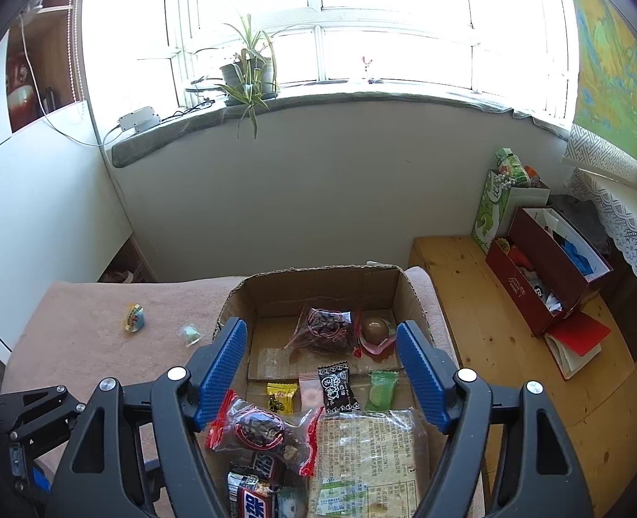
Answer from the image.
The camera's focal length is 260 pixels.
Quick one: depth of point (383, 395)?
Point (383, 395) sits about 19.7 cm away.
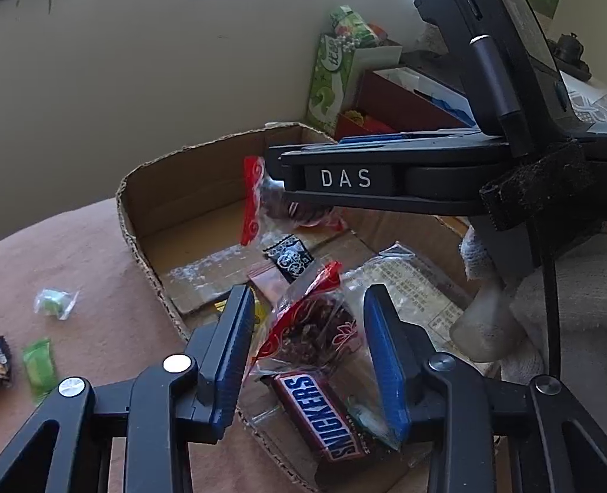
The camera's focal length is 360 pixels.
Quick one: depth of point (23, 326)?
Point (23, 326) sits about 19.6 cm away.
